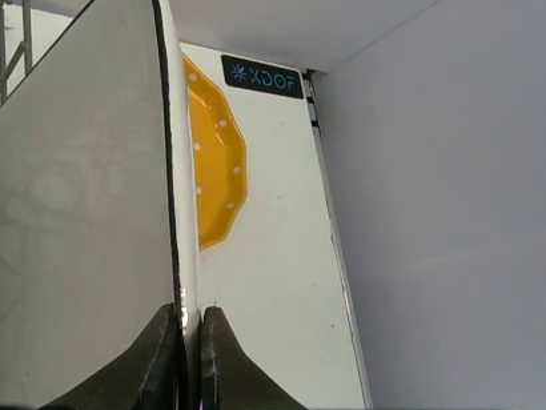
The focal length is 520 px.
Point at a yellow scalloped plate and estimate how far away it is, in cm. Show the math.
Location: (217, 137)
Edge pixels: (213, 82), (226, 234)
Span in pixels = sqrt((226 - 213)^2 + (234 - 82)^2) = 153 px
True span ≈ 14.3 cm
Distance from the camera = focal length * true span / span in pixels = 520 * 14.3 / 153 = 48.6 cm
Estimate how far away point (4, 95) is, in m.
0.377
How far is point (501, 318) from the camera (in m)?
0.473
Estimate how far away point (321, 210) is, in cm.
56.5
